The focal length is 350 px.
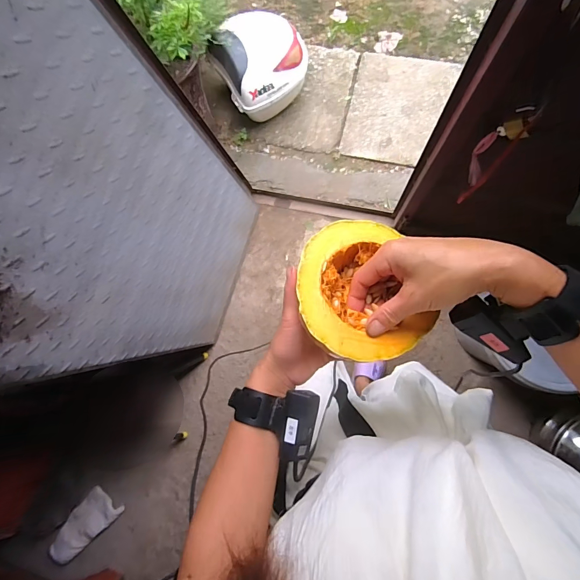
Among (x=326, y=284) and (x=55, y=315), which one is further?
(x=55, y=315)

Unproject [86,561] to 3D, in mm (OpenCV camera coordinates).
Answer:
(-795, 1060, 1453)

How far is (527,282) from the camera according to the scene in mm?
250

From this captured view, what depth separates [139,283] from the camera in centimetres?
82.0

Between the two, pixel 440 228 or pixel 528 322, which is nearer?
pixel 528 322

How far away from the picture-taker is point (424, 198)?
1015 millimetres

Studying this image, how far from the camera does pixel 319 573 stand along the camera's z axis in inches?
8.78

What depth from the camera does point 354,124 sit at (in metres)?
1.497

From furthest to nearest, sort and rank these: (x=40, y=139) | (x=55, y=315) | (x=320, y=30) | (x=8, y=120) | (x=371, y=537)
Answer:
(x=320, y=30) → (x=55, y=315) → (x=40, y=139) → (x=8, y=120) → (x=371, y=537)

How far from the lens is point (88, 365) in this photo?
2.424 ft

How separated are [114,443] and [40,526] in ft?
1.272

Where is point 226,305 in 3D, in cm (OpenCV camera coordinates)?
(-25.8, 6.0, 146.9)

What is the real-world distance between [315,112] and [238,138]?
36.6 cm

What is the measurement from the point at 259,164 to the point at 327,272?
4.231 feet

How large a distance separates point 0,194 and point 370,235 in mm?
469

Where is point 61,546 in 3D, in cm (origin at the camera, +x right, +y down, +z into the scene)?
(-89.8, 100.7, 146.0)

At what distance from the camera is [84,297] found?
0.665m

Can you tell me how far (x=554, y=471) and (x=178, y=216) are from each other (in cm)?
84.6

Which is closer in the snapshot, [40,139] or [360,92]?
[40,139]

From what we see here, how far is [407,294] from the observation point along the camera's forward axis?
299 millimetres

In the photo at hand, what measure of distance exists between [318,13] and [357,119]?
698 millimetres

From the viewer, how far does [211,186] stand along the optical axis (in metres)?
1.020

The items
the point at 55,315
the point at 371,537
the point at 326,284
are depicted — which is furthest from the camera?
the point at 55,315
